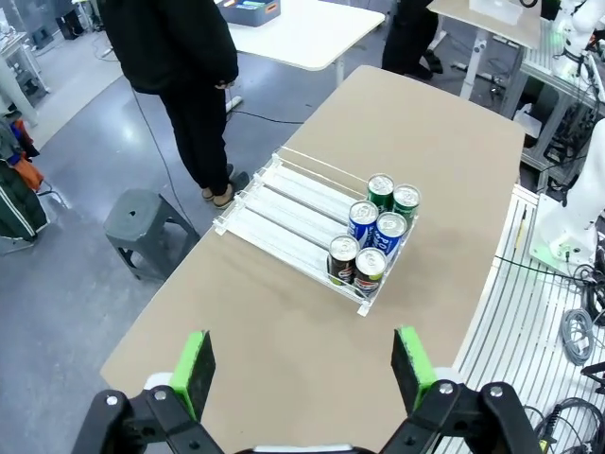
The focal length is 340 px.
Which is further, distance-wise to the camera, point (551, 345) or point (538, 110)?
point (538, 110)

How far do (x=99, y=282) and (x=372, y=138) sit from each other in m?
1.638

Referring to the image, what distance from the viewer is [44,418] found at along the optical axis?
1231 mm

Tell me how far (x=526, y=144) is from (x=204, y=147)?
192.3cm

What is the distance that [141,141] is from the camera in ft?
7.317

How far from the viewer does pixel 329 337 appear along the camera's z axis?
61.8 cm

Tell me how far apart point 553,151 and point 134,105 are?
314.1 cm

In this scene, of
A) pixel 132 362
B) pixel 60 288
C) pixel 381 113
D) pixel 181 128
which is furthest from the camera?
pixel 60 288

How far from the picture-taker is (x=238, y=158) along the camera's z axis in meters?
2.084

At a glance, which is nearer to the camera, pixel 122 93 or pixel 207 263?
pixel 207 263

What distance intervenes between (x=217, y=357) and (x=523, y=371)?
70.6 centimetres

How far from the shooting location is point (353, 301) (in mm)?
652

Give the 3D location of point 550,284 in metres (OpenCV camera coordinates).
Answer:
(0.681, 0.151, 0.759)

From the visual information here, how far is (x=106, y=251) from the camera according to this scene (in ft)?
5.799

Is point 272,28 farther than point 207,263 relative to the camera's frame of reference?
Yes

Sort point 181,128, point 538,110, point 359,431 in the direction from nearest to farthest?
point 359,431
point 181,128
point 538,110

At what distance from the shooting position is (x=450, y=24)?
305.9 cm

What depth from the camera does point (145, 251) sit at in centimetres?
137.8

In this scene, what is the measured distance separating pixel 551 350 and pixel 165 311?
93.5cm

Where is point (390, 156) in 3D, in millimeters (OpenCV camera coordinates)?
(221, -186, 837)

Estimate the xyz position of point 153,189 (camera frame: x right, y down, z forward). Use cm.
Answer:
(-94.2, -24.8, 198.0)

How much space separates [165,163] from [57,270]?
1.000 m

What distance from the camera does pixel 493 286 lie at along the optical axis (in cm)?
77.5
